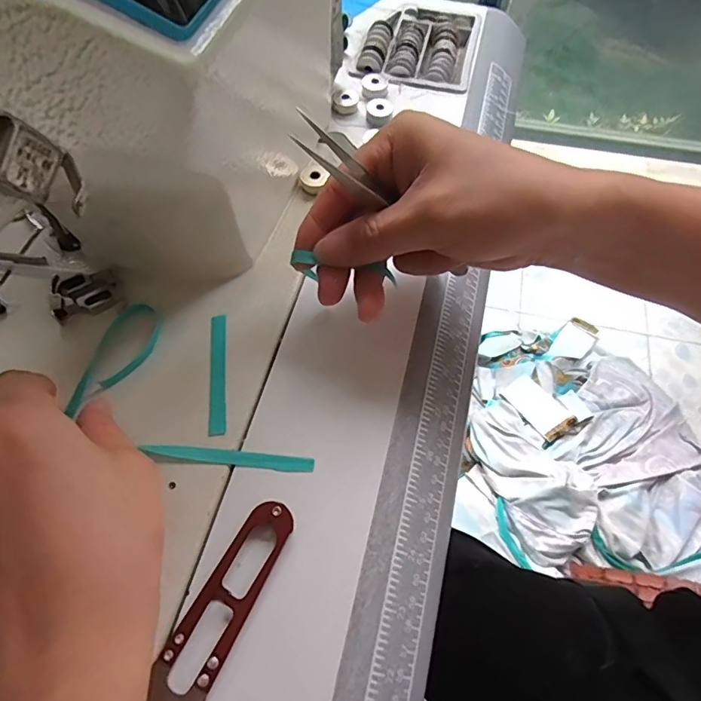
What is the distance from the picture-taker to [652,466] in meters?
0.903

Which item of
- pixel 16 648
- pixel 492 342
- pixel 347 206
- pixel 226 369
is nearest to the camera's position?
pixel 16 648

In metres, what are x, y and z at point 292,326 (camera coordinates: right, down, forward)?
(-0.034, -0.014, 0.281)

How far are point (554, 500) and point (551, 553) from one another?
0.291 ft

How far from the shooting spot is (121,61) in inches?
5.38

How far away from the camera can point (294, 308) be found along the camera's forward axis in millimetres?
288

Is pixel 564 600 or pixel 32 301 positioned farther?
pixel 564 600

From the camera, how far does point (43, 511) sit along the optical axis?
15.7 cm

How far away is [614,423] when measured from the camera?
94.6 centimetres

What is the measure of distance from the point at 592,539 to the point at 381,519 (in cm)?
78.0

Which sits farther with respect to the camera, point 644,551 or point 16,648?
point 644,551

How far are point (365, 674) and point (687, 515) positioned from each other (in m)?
0.932

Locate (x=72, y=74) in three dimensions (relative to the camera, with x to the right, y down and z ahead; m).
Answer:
(-0.074, -0.074, 0.127)

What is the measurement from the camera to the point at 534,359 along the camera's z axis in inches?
41.01

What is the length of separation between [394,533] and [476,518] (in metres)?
0.697

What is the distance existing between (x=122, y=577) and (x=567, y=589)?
0.372 metres

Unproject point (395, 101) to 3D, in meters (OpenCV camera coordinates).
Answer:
(0.035, -0.197, 0.377)

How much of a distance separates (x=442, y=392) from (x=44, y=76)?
220 millimetres

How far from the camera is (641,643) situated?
36.0cm

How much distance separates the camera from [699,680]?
347 mm

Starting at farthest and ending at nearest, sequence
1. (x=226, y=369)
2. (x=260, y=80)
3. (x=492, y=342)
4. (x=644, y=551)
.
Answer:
1. (x=492, y=342)
2. (x=644, y=551)
3. (x=260, y=80)
4. (x=226, y=369)

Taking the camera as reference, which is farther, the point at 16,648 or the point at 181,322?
the point at 181,322

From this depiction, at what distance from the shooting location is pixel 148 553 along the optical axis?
0.173 metres
